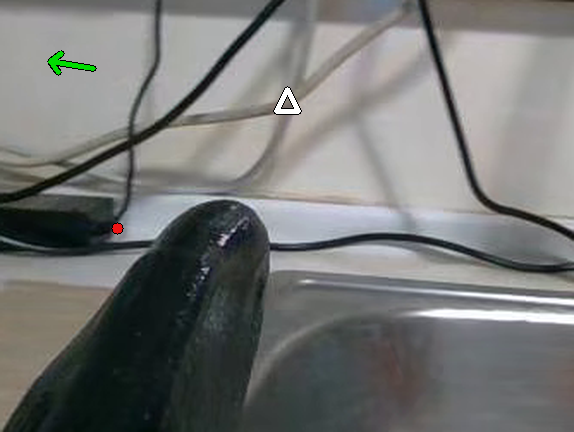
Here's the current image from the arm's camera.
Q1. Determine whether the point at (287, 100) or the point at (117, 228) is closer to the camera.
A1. point at (287, 100)

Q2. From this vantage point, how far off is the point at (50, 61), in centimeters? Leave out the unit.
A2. 55.8

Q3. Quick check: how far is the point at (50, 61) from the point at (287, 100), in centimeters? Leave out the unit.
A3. 21.4

